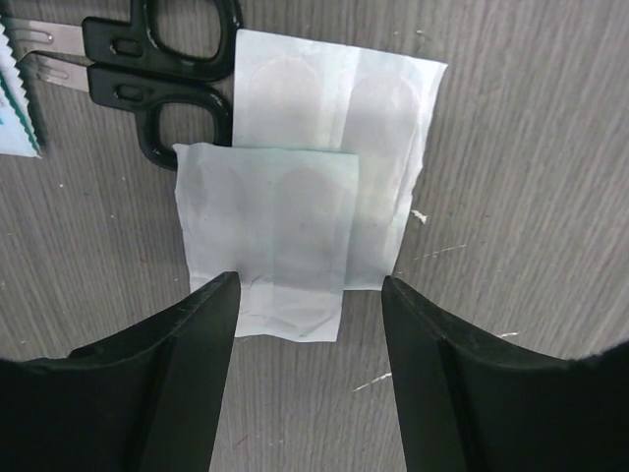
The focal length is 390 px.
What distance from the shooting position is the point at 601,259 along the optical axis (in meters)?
0.14

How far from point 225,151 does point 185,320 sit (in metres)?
0.06

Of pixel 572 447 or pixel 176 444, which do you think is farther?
pixel 176 444

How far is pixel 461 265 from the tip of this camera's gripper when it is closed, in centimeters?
6.0

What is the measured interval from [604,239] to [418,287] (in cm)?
7.0

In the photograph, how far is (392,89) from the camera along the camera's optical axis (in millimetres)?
119

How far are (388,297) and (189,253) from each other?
7.8cm

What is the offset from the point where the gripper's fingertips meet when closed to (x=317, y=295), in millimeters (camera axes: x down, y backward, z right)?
(6, -1, 4)

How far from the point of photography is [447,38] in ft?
0.37

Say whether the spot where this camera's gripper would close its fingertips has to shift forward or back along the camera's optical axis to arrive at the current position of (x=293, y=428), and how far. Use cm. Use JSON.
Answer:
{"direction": "forward", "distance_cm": 5.7}

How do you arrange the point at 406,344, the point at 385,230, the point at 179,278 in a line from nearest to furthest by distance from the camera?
1. the point at 406,344
2. the point at 385,230
3. the point at 179,278

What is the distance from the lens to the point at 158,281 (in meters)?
0.16

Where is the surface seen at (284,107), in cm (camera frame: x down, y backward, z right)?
(-4.1, -12.3, -1.0)

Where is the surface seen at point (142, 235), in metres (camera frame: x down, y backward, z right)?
(-0.001, -0.153, -0.069)

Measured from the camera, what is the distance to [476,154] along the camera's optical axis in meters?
0.13

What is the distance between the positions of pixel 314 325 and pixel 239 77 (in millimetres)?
97

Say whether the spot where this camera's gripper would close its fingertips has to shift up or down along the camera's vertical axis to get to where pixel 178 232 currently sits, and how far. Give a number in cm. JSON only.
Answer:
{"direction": "up", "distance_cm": 1.9}

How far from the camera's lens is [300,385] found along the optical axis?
0.19m

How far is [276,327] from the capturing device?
6.33 inches

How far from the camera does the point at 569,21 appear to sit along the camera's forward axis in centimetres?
10.8

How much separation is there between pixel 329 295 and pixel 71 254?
11.0 cm

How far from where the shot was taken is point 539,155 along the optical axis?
12.7 cm

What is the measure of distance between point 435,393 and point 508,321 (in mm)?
96

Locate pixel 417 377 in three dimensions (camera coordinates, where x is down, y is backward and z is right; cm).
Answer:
(3.5, -9.8, 2.6)

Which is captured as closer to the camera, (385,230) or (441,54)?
(441,54)

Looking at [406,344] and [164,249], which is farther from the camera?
[164,249]

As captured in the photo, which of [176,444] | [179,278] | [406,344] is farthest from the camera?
[179,278]
